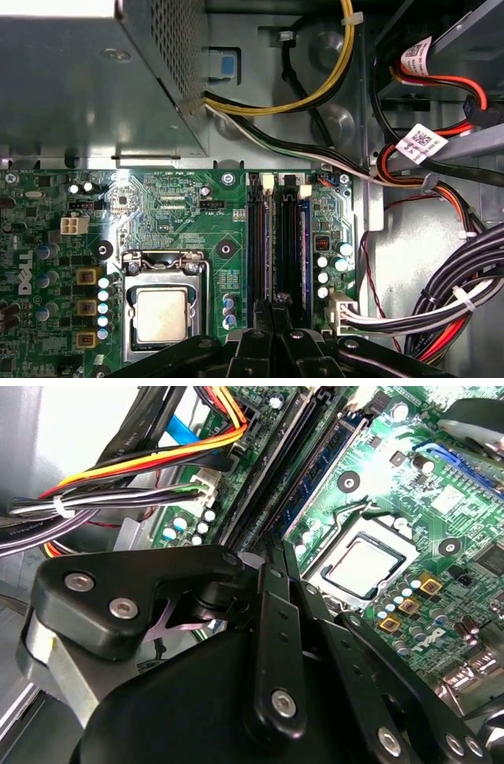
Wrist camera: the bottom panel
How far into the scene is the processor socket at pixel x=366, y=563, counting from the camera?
It's 18.7 cm away.
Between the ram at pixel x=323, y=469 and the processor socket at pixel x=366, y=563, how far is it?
Around 6.4 cm.
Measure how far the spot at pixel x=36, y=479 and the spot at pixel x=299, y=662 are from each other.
Looks like 20.6 cm.
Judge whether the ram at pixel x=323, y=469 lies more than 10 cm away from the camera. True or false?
True
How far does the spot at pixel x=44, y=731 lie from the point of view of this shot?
Approximately 20.6 cm.
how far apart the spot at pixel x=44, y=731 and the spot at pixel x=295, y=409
Around 24.8 cm.
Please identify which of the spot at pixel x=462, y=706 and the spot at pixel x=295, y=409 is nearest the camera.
Should be the spot at pixel x=295, y=409.
